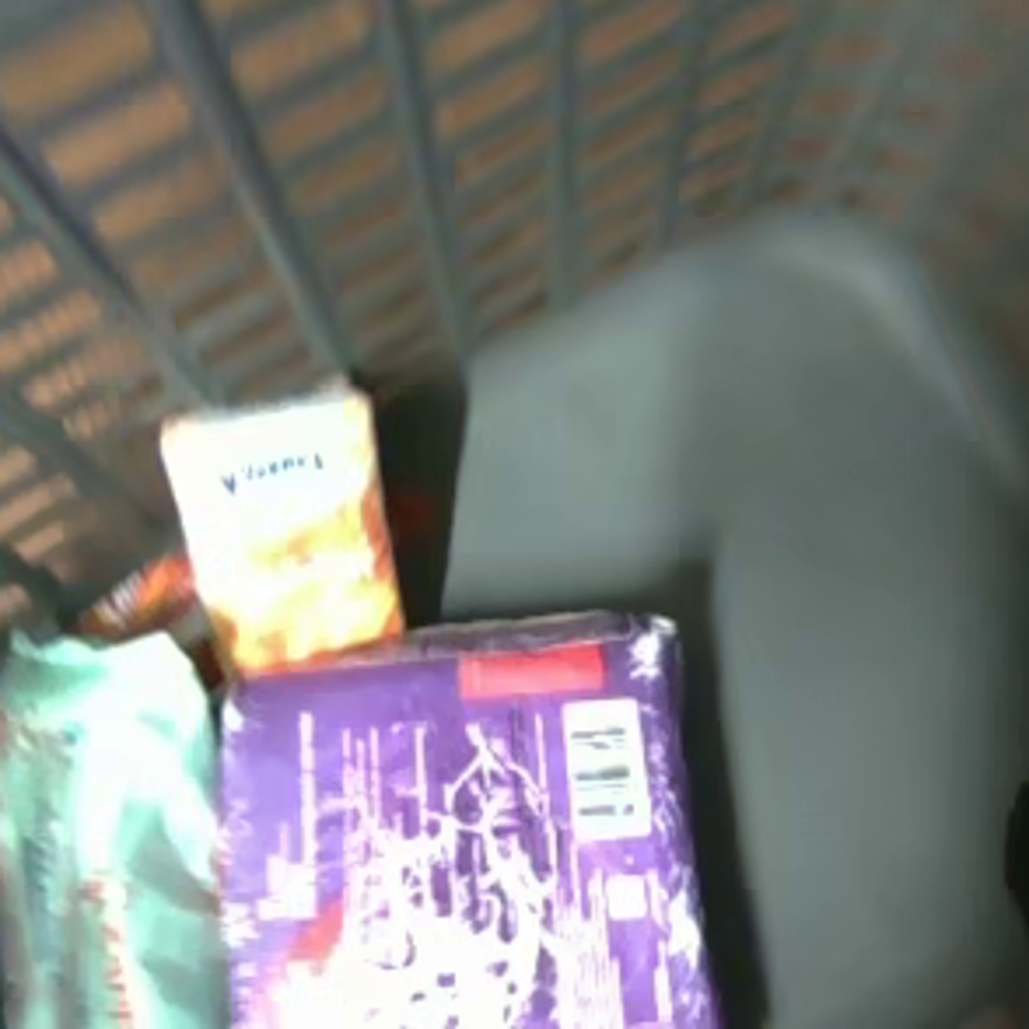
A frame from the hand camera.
how far apart the green pouch @ (113, 817) and the crowded basket @ (383, 155)
Answer in a sentence. Answer: The straight-line distance between the green pouch @ (113, 817) and the crowded basket @ (383, 155) is 18.6 cm.
what's the real distance the orange carton @ (288, 526) to the purple packet @ (453, 817)
Answer in a sentence. Answer: The straight-line distance between the orange carton @ (288, 526) and the purple packet @ (453, 817) is 8.9 cm.
open gripper how much for the orange carton @ (288, 526)? Answer in a sentence. Answer: A grasp on the orange carton @ (288, 526) requires a jaw opening of about 5.5 cm.
Determine whether the green pouch @ (113, 817) or the crowded basket @ (383, 155) is closer to the camera. Answer in a sentence. Answer: Weighing the green pouch @ (113, 817) against the crowded basket @ (383, 155) for camera distance, the nearer is the crowded basket.
